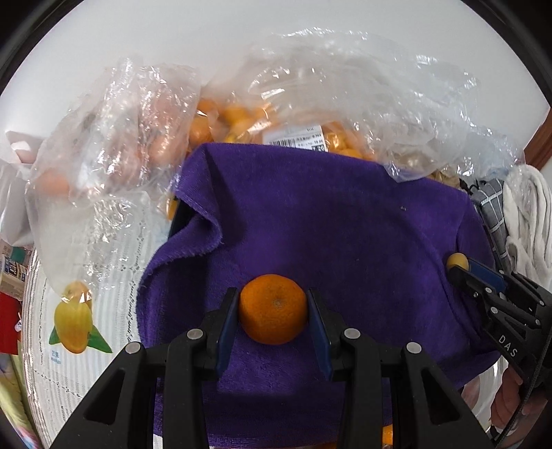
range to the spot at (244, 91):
15.2 centimeters
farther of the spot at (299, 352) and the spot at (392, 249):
the spot at (392, 249)
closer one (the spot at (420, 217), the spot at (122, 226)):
the spot at (122, 226)
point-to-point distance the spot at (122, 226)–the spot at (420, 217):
29.4 centimeters
